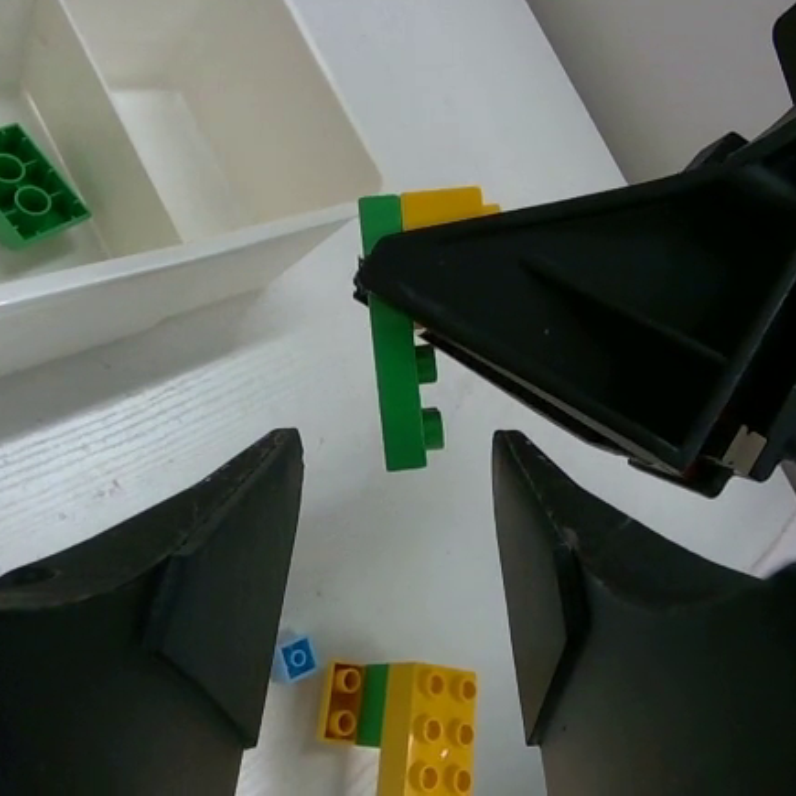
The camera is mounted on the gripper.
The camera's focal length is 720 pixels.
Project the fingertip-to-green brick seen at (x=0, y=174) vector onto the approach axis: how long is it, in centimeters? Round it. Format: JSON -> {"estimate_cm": 16}
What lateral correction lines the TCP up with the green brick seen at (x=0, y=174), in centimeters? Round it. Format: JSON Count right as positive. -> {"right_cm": -17}
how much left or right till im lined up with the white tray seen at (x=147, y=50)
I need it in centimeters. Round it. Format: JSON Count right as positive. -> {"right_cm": -13}
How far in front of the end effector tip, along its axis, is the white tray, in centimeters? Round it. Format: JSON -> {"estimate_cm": 25}
